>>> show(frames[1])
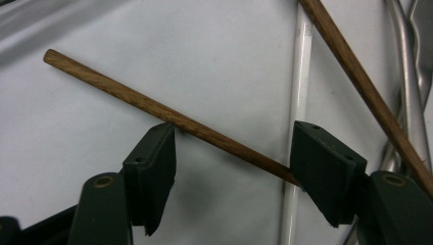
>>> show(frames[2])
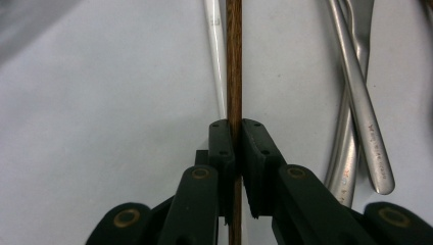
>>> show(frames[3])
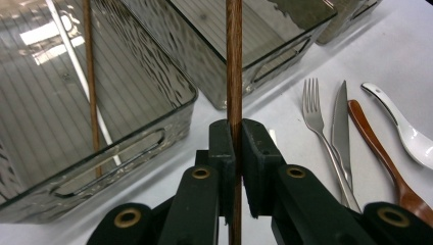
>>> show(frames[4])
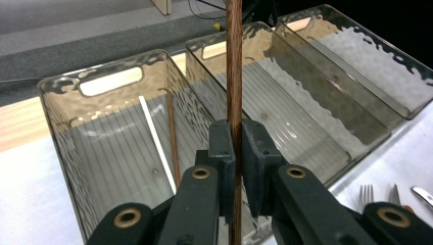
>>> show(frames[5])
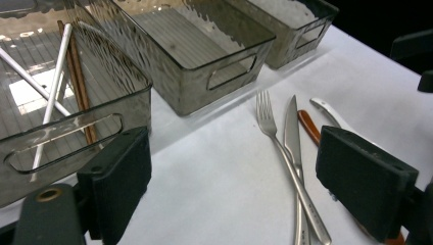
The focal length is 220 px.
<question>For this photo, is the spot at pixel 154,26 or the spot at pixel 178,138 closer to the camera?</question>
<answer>Between the spot at pixel 154,26 and the spot at pixel 178,138, the lens is nearest to the spot at pixel 178,138.</answer>
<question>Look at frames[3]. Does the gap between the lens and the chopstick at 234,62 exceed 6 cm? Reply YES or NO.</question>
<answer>YES</answer>
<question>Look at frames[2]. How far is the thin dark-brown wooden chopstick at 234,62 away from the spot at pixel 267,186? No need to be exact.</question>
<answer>A straight line from the thin dark-brown wooden chopstick at 234,62 to the spot at pixel 267,186 would be 6 cm long.</answer>
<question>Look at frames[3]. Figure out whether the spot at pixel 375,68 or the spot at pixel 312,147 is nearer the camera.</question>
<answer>Looking at the spot at pixel 312,147 and the spot at pixel 375,68, the camera sits closer to the spot at pixel 312,147.</answer>
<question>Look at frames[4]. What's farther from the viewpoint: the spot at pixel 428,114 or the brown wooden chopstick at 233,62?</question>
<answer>Between the brown wooden chopstick at 233,62 and the spot at pixel 428,114, the one that lies farther from the camera is the spot at pixel 428,114.</answer>
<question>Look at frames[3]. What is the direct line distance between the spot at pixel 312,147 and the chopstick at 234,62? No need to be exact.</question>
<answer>The distance separating the spot at pixel 312,147 and the chopstick at 234,62 is roughly 19 cm.</answer>
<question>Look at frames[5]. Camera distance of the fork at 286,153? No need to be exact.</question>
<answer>The distance from the camera to the fork at 286,153 is 27 cm.</answer>
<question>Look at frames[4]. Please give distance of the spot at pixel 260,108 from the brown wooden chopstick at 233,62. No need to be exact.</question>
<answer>The brown wooden chopstick at 233,62 lies at a distance from the spot at pixel 260,108 of about 28 cm.</answer>
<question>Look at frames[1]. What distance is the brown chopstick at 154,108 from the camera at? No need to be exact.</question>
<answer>Looking through the camera, the brown chopstick at 154,108 is about 11 cm away.</answer>
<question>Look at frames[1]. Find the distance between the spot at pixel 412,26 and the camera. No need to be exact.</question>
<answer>The spot at pixel 412,26 has a depth from the camera of 12 cm.</answer>
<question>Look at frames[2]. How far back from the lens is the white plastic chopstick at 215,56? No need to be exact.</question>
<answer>The white plastic chopstick at 215,56 appears at a camera distance of 12 cm.</answer>
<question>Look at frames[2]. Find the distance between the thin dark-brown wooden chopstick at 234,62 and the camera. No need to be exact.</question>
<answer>The distance from the camera to the thin dark-brown wooden chopstick at 234,62 is 11 cm.</answer>
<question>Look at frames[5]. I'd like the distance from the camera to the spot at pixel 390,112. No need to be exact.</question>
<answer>The spot at pixel 390,112 appears at a camera distance of 37 cm.</answer>
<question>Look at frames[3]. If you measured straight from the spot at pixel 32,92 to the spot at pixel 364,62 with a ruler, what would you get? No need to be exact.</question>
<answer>Between the spot at pixel 32,92 and the spot at pixel 364,62, the distance is 42 cm.</answer>
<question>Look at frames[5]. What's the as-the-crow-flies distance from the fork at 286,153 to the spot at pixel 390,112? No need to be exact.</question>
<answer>The fork at 286,153 and the spot at pixel 390,112 sit about 23 cm from each other.</answer>
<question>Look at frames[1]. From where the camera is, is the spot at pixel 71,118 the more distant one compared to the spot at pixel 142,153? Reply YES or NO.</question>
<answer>YES</answer>
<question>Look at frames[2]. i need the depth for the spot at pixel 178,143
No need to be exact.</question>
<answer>The spot at pixel 178,143 appears at a camera distance of 12 cm.</answer>
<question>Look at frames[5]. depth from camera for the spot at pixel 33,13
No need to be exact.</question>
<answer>The distance from the camera to the spot at pixel 33,13 is 31 cm.</answer>
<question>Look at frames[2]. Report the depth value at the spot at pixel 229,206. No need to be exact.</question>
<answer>The scene depth at the spot at pixel 229,206 is 8 cm.</answer>
